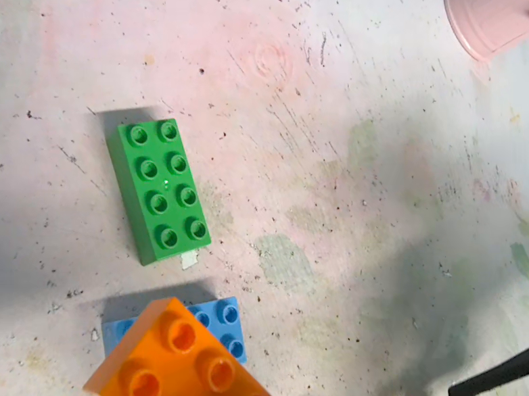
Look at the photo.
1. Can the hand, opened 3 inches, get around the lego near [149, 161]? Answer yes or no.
Yes.
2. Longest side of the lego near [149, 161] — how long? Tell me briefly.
Probably 2.4 inches.
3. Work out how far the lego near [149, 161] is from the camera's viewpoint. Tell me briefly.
Roughly 8.5 inches.
